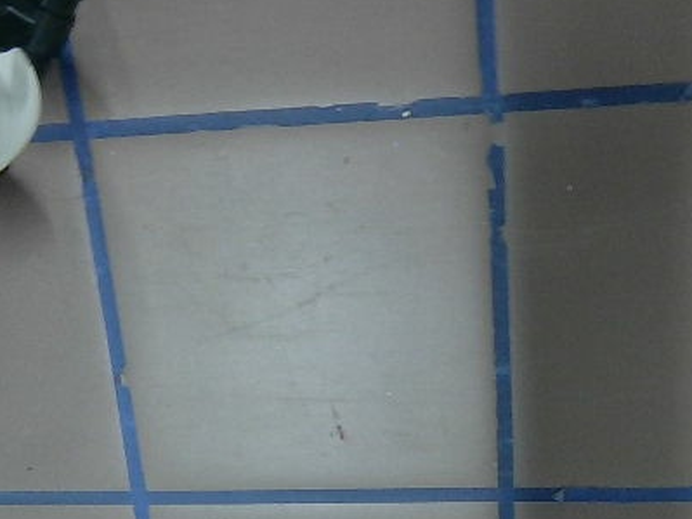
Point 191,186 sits 19.1 in from the camera.
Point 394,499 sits 20.2 in from the camera.
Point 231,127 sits 18.7 in from the camera.
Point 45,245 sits 19.9 in from the camera.
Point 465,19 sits 17.6 in from the camera.
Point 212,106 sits 18.7 in from the camera.
